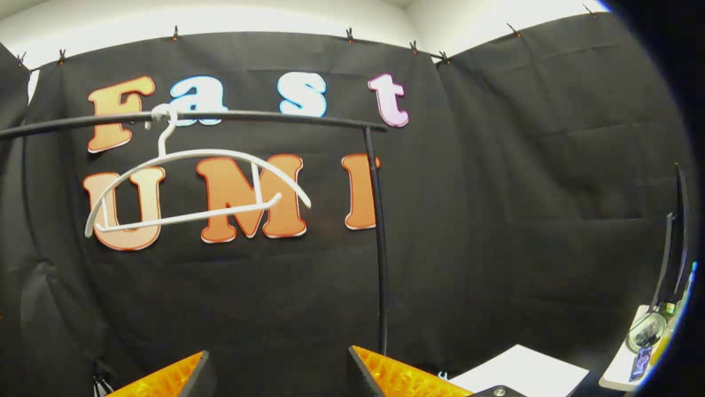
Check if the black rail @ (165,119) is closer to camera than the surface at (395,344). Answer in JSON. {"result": true}
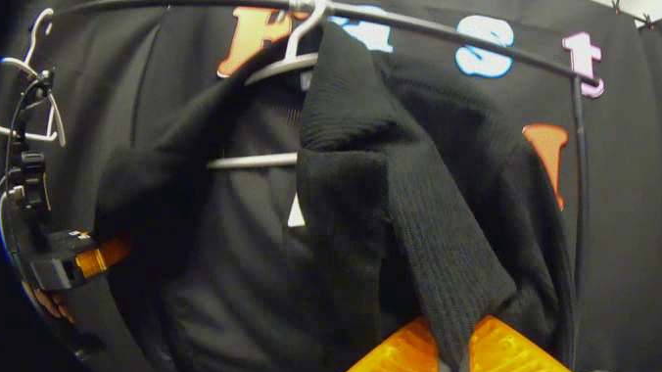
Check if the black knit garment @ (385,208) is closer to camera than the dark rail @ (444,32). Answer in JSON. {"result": true}
